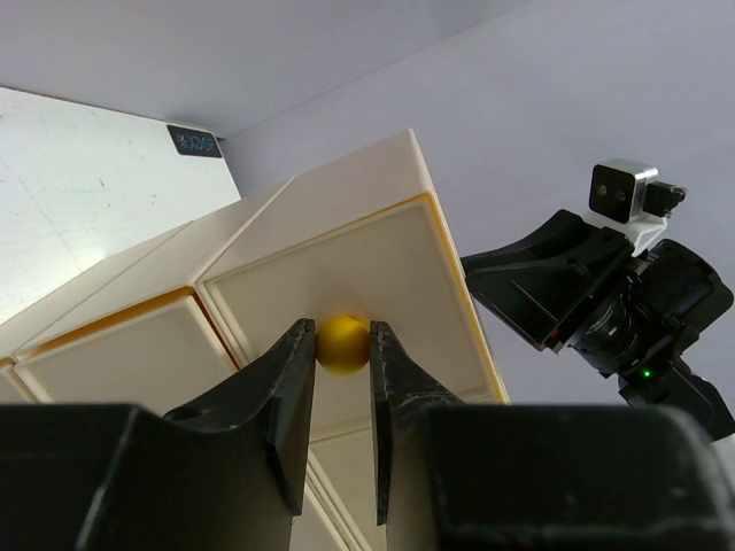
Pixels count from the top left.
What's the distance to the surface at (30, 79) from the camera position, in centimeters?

30.6

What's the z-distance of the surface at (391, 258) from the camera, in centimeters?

13.9

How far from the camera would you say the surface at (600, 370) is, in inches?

15.4

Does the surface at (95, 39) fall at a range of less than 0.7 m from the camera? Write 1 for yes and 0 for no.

1

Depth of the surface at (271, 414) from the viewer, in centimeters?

8.2

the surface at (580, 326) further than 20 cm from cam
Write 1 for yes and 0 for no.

1

